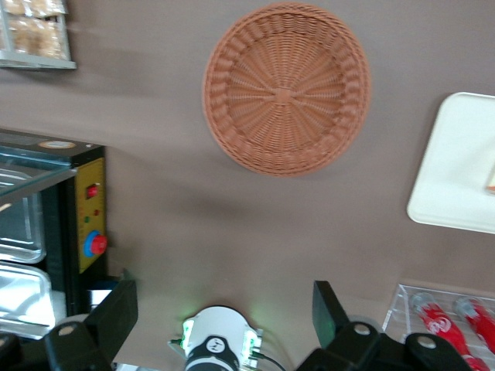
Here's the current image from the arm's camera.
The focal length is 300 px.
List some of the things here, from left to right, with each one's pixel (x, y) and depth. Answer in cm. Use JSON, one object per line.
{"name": "packaged bread", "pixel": [20, 27], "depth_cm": 53.5}
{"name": "clear plastic bin", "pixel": [21, 222], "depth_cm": 60.1}
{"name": "clear plastic bin", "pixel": [27, 307], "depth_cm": 66.1}
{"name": "packaged bread", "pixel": [50, 44], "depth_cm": 53.9}
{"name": "black toaster oven", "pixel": [53, 239], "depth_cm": 57.1}
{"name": "round wicker basket", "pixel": [286, 88], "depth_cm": 56.4}
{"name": "red soda bottle", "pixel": [435, 320], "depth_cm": 61.2}
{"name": "white plastic tray", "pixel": [449, 190], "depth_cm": 61.1}
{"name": "red soda bottle", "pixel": [471, 309], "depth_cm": 65.8}

